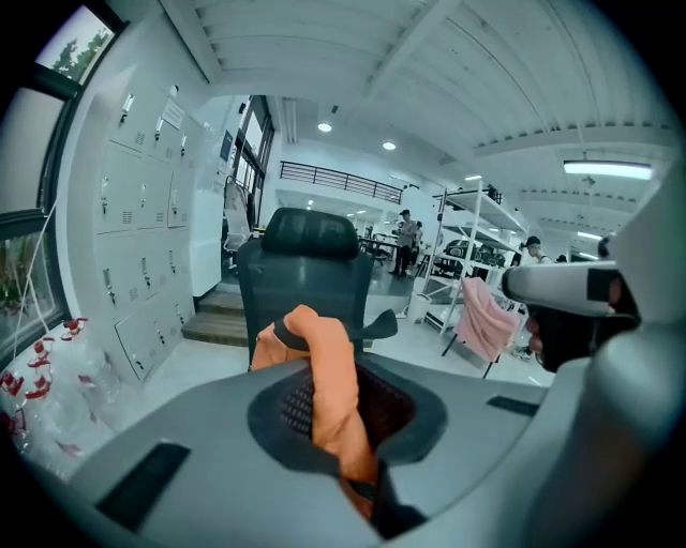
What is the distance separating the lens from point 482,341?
3.768ft

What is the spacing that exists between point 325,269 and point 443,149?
8.739ft

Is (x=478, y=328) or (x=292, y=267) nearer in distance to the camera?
(x=292, y=267)

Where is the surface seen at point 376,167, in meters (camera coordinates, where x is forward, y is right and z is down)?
(5.070, 1.231, -3.787)

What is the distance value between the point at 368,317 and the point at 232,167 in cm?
387.3

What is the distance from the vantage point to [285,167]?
4.523 metres

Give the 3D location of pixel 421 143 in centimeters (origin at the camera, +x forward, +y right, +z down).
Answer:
(422.9, 266.9, -436.9)

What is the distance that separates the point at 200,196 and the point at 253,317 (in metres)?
1.404

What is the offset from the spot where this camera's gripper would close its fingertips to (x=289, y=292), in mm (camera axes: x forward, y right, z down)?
(446, -192, 13)

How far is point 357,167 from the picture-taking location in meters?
4.951

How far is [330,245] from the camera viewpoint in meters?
0.590

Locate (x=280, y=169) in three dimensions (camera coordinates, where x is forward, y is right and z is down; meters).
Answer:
(4.545, -2.000, -3.403)

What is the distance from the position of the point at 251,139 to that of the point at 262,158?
3.770 feet

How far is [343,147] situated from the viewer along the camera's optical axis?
4.685 meters

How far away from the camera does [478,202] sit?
144.9cm

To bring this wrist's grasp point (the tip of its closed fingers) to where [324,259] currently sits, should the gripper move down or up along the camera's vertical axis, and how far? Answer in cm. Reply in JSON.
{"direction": "up", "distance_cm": 10.8}

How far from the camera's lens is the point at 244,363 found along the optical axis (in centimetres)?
103.9

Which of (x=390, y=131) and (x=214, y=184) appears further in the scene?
(x=390, y=131)

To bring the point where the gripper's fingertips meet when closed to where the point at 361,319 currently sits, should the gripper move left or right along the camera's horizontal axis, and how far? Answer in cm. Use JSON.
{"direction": "right", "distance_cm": 7.3}

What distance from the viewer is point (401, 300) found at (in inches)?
90.49

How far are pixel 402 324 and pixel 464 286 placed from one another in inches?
38.92

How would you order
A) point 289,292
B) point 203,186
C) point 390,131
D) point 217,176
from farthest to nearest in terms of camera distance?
point 390,131 → point 217,176 → point 203,186 → point 289,292

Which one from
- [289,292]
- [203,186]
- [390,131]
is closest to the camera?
[289,292]

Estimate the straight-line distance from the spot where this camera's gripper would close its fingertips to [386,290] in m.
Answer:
2.480

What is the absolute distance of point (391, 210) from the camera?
5.355 metres

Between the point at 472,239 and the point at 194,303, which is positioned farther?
the point at 472,239

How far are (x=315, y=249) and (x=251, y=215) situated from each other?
10.018ft
